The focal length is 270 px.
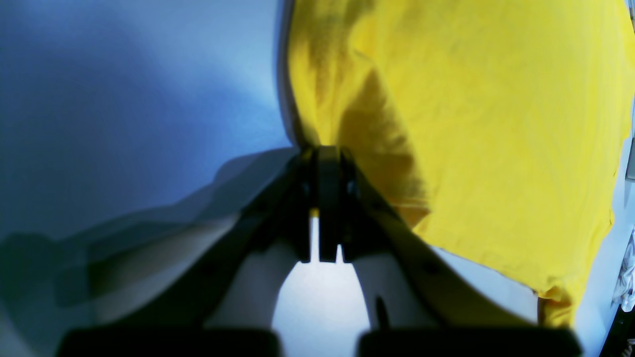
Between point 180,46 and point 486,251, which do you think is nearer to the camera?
point 180,46

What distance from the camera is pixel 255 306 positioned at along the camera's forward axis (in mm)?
74

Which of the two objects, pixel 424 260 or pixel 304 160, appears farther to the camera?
pixel 304 160

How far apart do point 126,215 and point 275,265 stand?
2.18 inches

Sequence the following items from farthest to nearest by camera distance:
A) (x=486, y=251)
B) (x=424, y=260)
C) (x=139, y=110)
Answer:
1. (x=486, y=251)
2. (x=139, y=110)
3. (x=424, y=260)

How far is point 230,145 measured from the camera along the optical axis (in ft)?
0.34

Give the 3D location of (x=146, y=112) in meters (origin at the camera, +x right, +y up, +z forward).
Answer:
(-0.059, 0.023, 0.090)

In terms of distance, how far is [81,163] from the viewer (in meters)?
0.08

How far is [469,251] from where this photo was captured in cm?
18.9

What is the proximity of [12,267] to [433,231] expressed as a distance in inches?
7.49

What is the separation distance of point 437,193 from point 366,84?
0.08 meters

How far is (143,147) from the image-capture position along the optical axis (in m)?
0.09

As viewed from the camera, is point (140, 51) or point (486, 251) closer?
point (140, 51)

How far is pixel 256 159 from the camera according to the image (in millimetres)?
111

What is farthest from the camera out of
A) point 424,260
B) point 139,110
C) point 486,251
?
point 486,251

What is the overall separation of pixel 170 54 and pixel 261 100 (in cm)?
3.4

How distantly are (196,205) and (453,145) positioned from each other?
144 mm

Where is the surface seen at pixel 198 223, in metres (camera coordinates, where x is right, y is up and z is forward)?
(-0.048, -0.016, 0.104)

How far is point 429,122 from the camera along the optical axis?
6.07 inches

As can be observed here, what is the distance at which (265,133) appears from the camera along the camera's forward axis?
112 millimetres

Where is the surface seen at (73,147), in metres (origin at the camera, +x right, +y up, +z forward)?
(-0.077, 0.011, 0.082)

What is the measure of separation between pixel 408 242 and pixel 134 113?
3.71 inches

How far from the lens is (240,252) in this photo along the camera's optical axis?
6.6 centimetres
